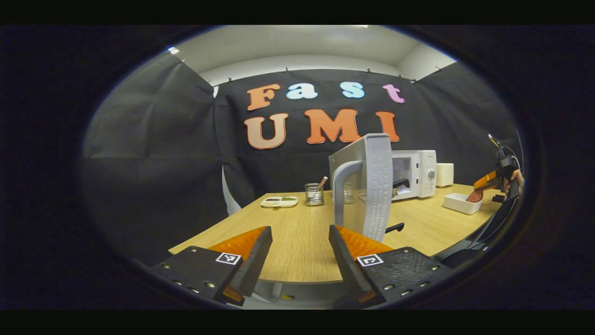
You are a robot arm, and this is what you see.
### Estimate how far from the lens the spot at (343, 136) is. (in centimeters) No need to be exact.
95 cm

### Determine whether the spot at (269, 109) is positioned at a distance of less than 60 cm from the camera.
no

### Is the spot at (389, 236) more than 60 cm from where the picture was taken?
no

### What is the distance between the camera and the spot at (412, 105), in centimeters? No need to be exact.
86 cm

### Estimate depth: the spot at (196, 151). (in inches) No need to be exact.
33 in

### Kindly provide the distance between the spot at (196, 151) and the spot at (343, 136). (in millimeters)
1017 mm

